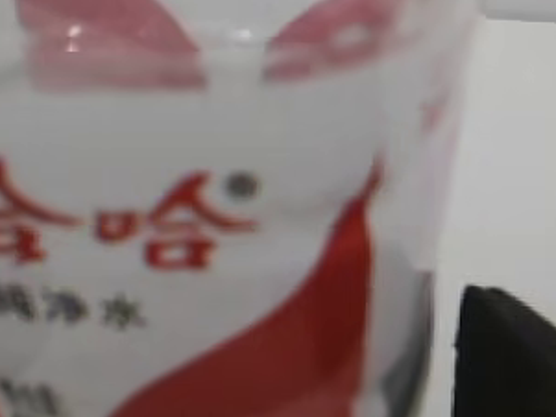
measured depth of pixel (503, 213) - 10.8 inches
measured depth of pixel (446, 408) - 8.8 inches
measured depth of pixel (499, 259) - 10.3 inches
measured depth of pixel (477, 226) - 10.7 inches
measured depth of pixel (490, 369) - 4.4 inches
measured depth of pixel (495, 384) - 4.3 inches
